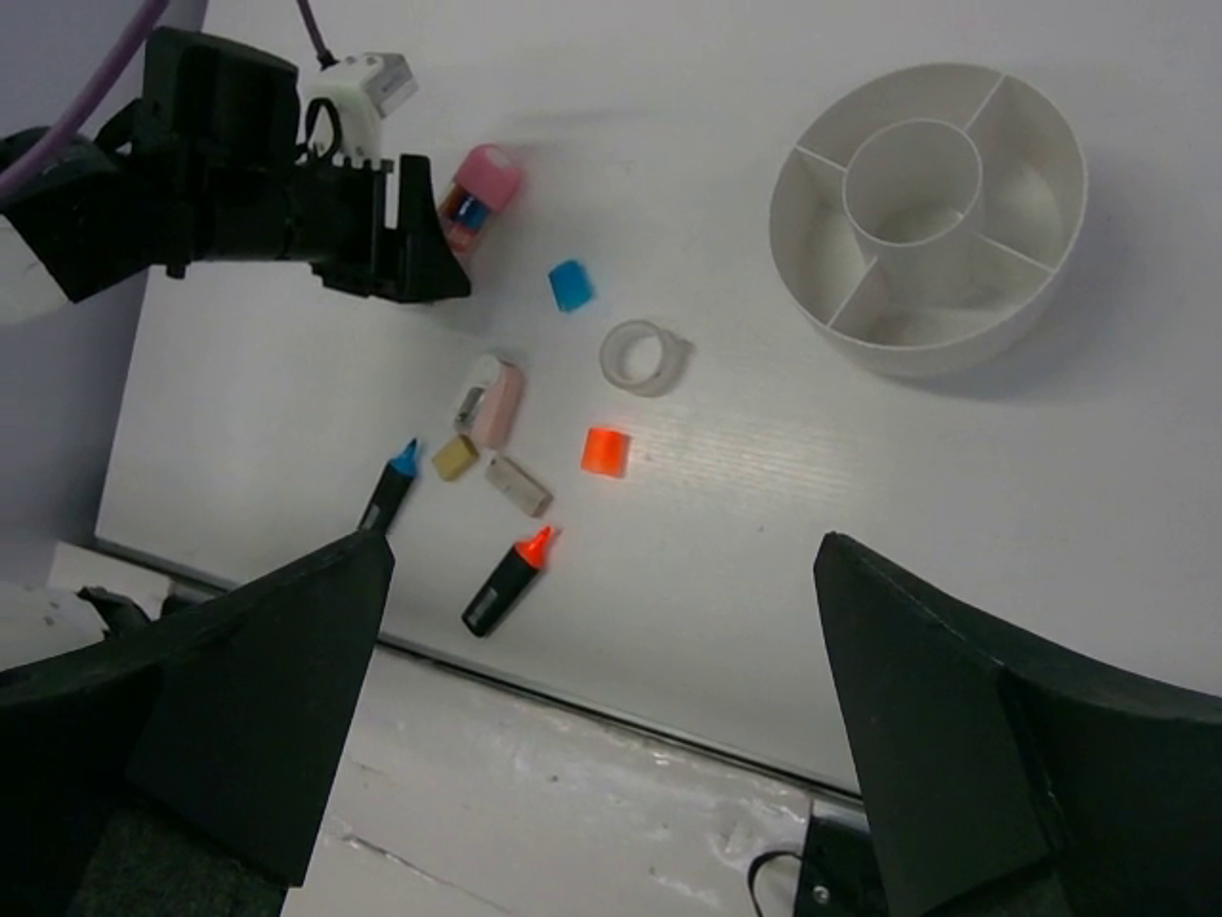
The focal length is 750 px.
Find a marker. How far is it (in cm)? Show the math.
Position in the image: (524, 562)
Opposite edges: (470, 629), (551, 527)
Apparent size = sqrt((551 - 470)^2 + (629 - 527)^2) = 130 px
Physical size ≈ 9.7 cm
Depth = focal length * physical size / apparent size = 750 * 9.7 / 130 = 56.0 cm
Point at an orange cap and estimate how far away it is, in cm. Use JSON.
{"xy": [604, 457], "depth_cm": 52.2}
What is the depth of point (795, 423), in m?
0.475
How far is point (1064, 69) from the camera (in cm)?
42.9
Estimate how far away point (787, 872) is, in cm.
44.4
